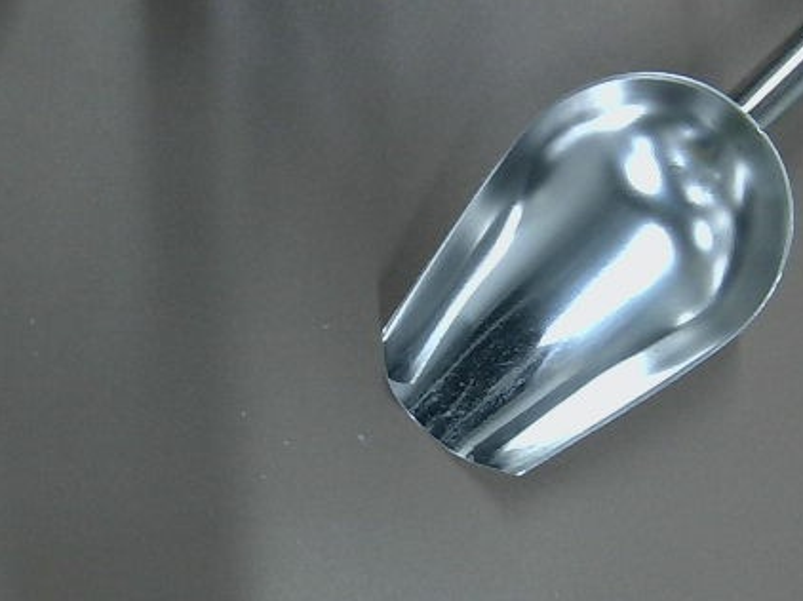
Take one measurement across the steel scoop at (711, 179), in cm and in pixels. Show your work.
True span ≈ 8.1 cm
Opposite edges: (604, 80), (788, 250)
Span in the image = √((788 - 604)² + (250 - 80)²) = 251 px
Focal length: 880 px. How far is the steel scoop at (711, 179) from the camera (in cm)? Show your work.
Depth = focal length · true span / span in the image = 880 · 8.1 / 251 = 28.4 cm
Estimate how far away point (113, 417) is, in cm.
31.6
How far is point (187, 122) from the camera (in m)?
0.315
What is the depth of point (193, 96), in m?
0.315
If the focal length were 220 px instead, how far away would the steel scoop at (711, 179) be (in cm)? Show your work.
Depth = focal length · true span / span in the image = 220 · 8.1 / 251 = 7.1 cm
